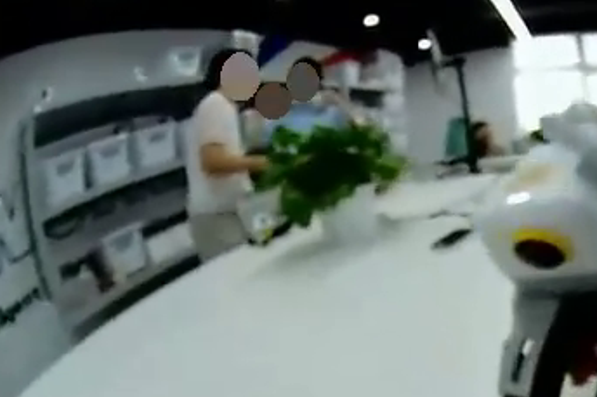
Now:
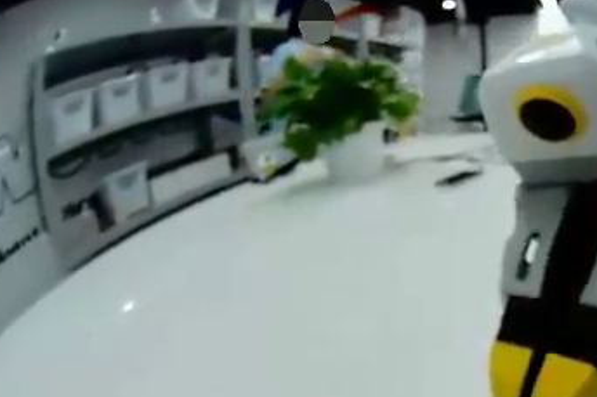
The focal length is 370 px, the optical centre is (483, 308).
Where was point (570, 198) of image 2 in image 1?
[559, 304]
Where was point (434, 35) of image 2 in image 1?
[413, 76]
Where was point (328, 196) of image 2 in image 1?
[327, 261]
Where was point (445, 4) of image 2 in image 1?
[420, 44]
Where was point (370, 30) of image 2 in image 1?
[350, 77]
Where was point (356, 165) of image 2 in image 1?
[351, 228]
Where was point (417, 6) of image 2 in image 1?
[394, 48]
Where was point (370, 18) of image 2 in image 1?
[349, 65]
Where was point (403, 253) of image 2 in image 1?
[412, 331]
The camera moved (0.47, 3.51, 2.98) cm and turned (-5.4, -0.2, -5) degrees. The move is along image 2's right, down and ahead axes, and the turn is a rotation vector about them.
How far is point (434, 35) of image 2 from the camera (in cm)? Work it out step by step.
Same point in image 1: (413, 76)
Lens distortion: too large to triangulate
Depth by eye ~ 396.3 cm
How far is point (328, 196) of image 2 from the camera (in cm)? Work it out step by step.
Same point in image 1: (327, 261)
Lens distortion: too large to triangulate
Depth by eye ~ 64.5 cm
